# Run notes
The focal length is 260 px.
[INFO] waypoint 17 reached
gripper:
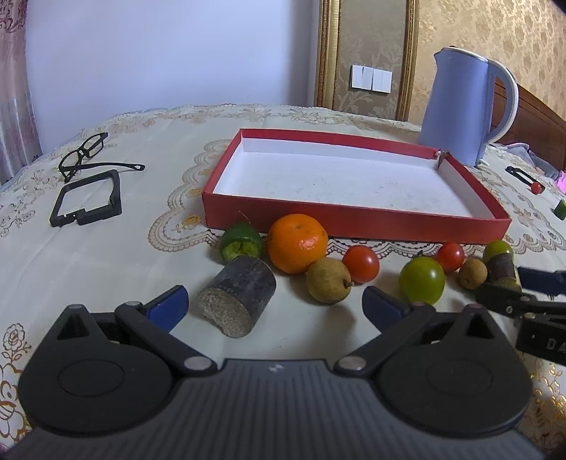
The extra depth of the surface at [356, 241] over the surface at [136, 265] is 3 centimeters.
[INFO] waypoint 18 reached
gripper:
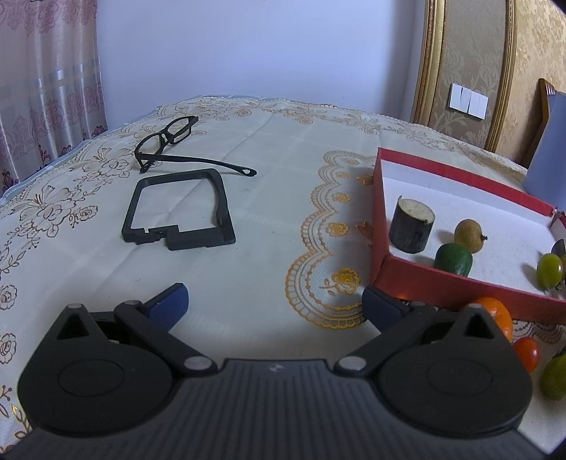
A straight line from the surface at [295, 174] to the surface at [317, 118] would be 25 centimeters long.
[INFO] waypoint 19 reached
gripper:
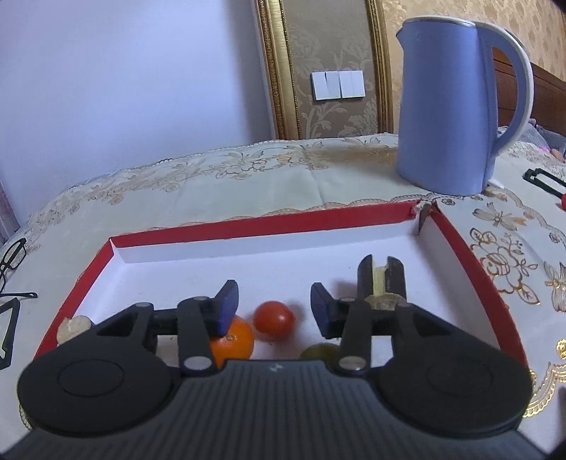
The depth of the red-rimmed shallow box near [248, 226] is 23 centimeters.
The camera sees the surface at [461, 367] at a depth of 5 centimeters.
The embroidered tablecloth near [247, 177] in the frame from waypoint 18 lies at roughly 27 centimeters from the camera.
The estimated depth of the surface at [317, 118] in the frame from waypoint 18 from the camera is 47 centimeters.
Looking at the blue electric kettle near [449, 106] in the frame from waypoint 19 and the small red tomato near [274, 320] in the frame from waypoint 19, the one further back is the blue electric kettle.
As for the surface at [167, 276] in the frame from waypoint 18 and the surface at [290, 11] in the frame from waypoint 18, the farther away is the surface at [290, 11] in the frame from waypoint 18.
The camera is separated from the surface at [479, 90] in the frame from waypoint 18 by 62 centimeters.
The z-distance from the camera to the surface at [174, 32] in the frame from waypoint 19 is 62 centimeters.
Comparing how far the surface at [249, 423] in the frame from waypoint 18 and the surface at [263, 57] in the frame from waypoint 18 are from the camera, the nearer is the surface at [249, 423] in the frame from waypoint 18.
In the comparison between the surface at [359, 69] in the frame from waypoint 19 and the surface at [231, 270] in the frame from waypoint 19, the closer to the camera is the surface at [231, 270] in the frame from waypoint 19.
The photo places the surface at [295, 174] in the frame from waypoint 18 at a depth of 28 centimeters.
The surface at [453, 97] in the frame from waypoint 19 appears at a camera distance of 23 centimeters.
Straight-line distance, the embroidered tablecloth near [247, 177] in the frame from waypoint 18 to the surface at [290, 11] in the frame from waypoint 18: 75 centimeters.
